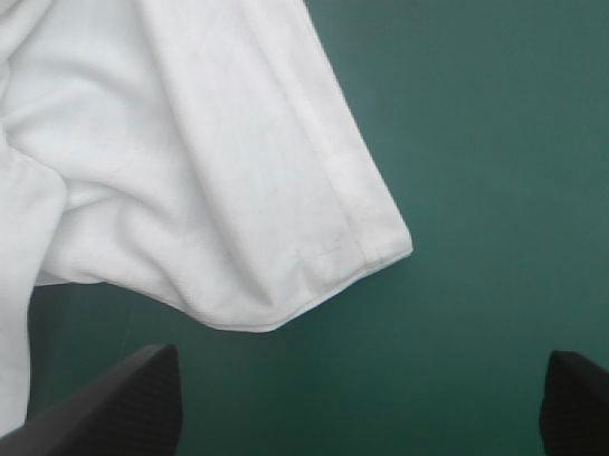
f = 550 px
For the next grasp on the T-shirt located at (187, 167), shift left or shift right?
left
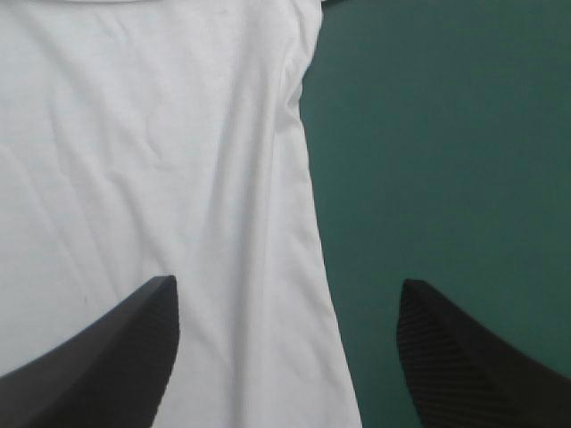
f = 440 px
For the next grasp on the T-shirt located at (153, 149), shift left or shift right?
left
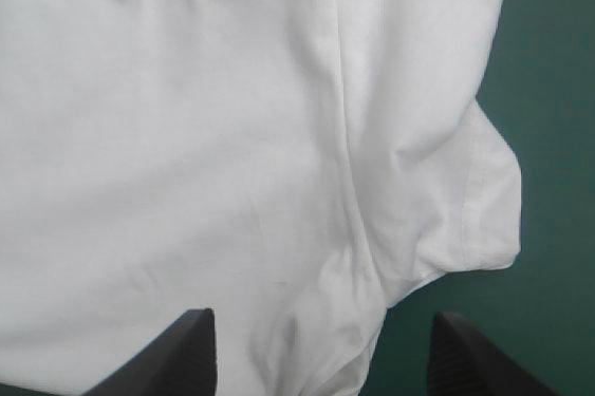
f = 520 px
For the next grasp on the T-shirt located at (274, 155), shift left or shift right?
left
